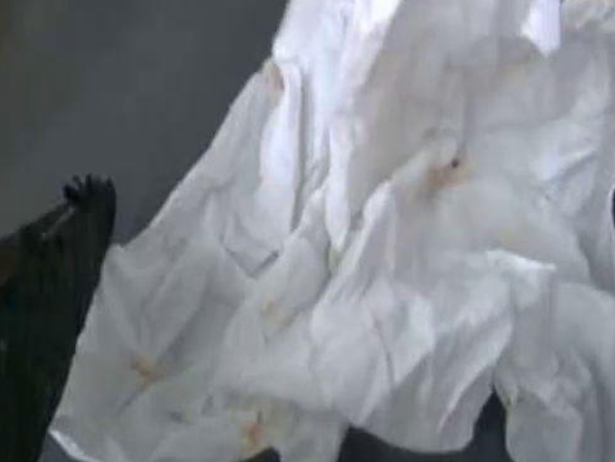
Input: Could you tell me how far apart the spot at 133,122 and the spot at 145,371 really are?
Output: Between the spot at 133,122 and the spot at 145,371, the distance is 43 millimeters.
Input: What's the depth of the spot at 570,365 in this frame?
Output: From where the picture was taken, the spot at 570,365 is about 102 millimeters away.
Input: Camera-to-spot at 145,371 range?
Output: The spot at 145,371 lies at roughly 104 millimeters from the camera.
